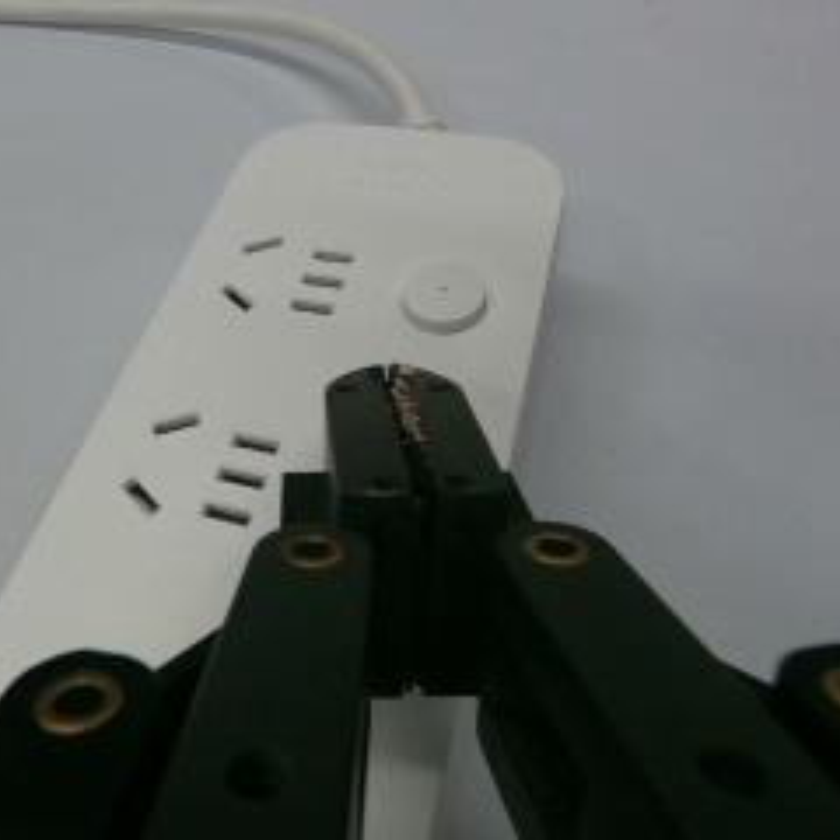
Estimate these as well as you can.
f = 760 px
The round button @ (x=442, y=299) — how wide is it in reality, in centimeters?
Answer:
1.3 cm
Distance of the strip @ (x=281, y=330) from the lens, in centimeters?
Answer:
13.2 cm
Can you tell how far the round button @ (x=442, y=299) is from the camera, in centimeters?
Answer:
12.8 cm
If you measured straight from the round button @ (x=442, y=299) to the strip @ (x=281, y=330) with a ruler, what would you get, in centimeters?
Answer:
2.8 cm
